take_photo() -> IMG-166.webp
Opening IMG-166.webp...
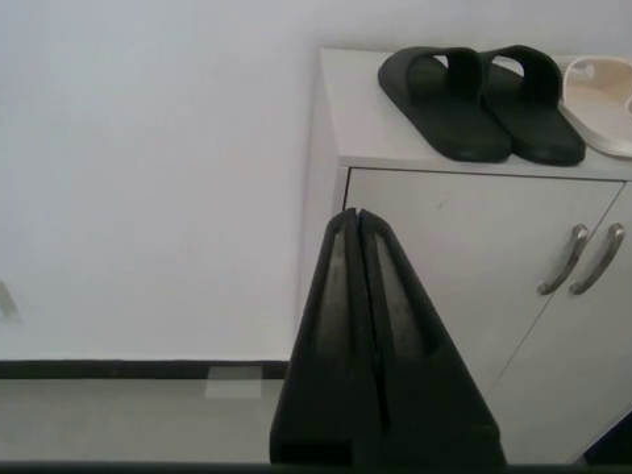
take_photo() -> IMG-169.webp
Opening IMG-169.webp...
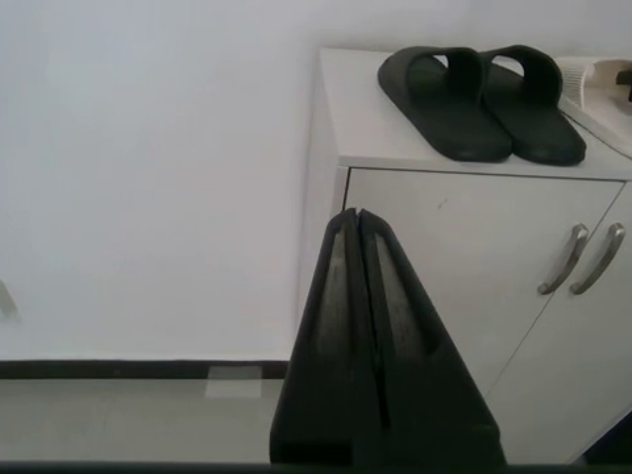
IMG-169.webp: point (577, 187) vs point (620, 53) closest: Point (577, 187)
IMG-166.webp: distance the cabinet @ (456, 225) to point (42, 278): 26.8 inches
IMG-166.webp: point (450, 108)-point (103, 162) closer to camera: Point (450, 108)
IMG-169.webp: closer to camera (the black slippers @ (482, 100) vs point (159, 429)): The black slippers @ (482, 100)
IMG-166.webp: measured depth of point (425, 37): 20.6 inches
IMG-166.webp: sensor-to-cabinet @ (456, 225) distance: 13.9 inches
